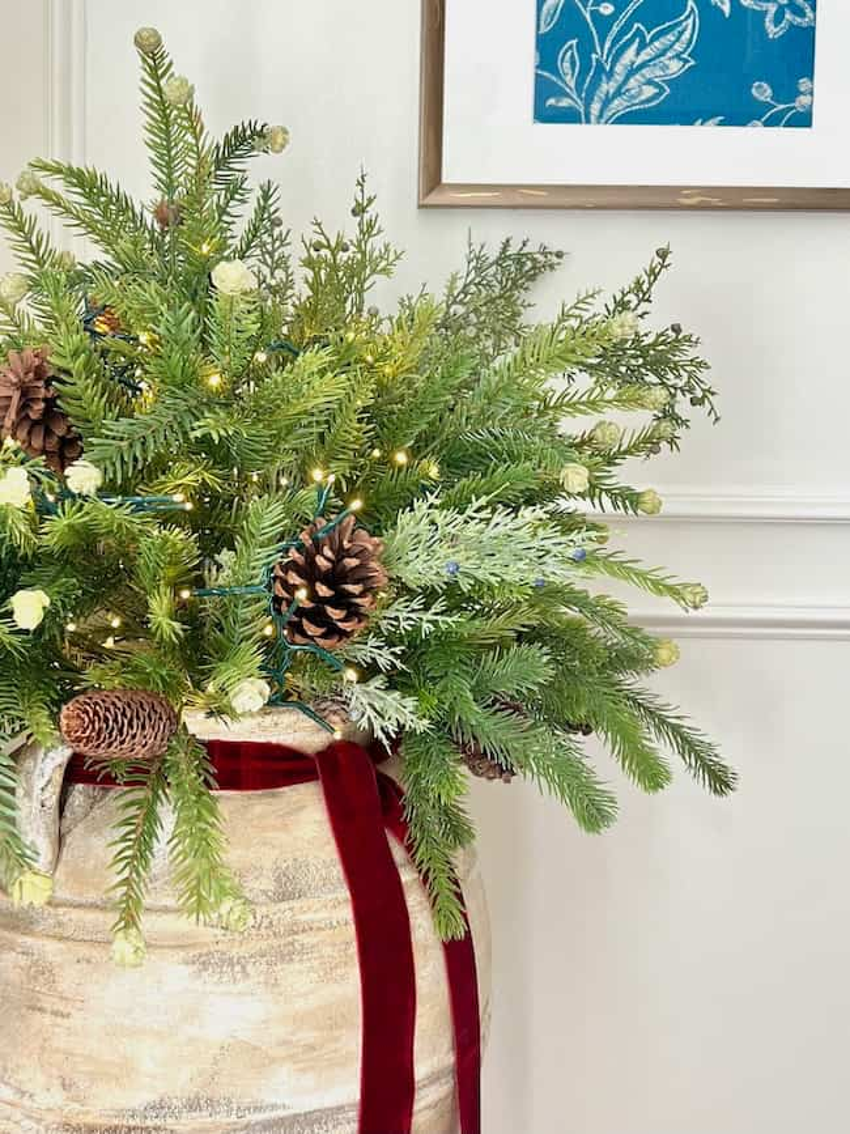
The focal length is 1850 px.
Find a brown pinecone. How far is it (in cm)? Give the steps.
Pixel: (330, 584)
Opposite edges: (304, 645), (356, 519)
Size in pixels = sqrt((356 - 304)^2 + (645 - 519)^2) = 136 px
Real size: about 8.0 cm
Depth = focal length * real size / size in pixels = 1850 * 8.0 / 136 = 108.8 cm
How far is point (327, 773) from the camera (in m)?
1.18
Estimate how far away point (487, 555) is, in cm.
113.6
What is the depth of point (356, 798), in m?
1.18
